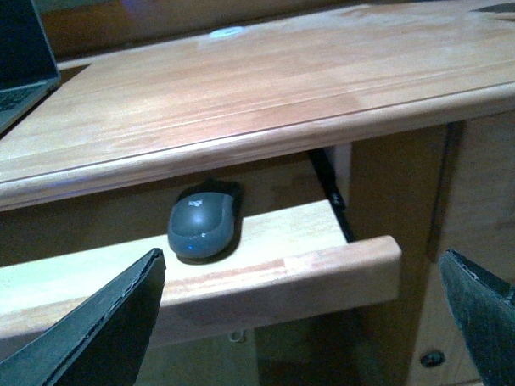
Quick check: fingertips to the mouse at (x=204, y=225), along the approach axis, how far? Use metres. Estimated 0.135 metres.
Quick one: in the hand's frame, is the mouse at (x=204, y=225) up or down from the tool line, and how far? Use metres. The gripper should go 0.087 metres down.
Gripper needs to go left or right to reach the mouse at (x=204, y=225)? Should be left.
